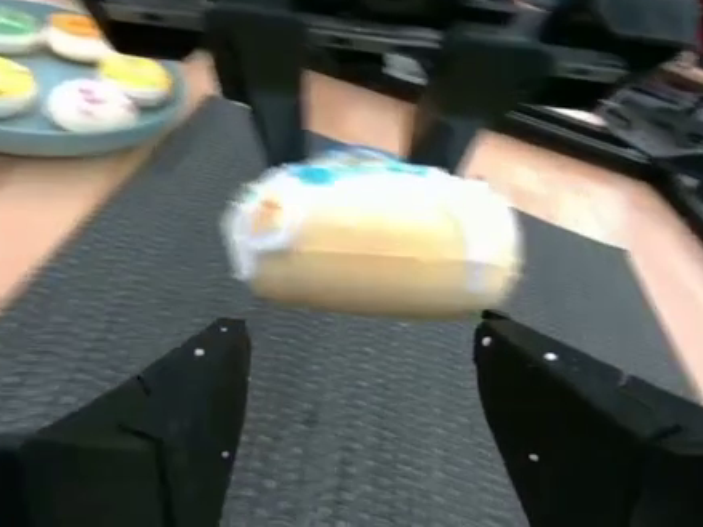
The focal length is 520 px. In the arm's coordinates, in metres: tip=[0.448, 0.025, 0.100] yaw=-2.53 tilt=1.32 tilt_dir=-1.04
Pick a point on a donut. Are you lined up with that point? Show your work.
Donut: pixel (375, 239)
Spot straight below the gripper: below the picture
Gap right in the picture: about -0.005 m
Gap up in the picture: about 0.003 m
Picture right, in the arm's axes = (cos(yaw), sin(yaw)) = (cos(-2.53), sin(-2.53)) = (-0.819, -0.574)
Picture up, in the arm's axes = (-sin(yaw), cos(yaw)) = (0.574, -0.819)
Move = gap right * picture right + gap up * picture up = -0.005 * (-0.819, -0.574) + 0.003 * (0.574, -0.819) = (0.006, 0.000) m
Target = tip + move = (0.448, 0.025) + (0.006, 0.000) = (0.454, 0.025) m
Length of the move = sqrt(0.006^2 + 0.000^2) = 0.006 m
Lined up (within 0.02 m)? 0.006 < 0.02, so yes
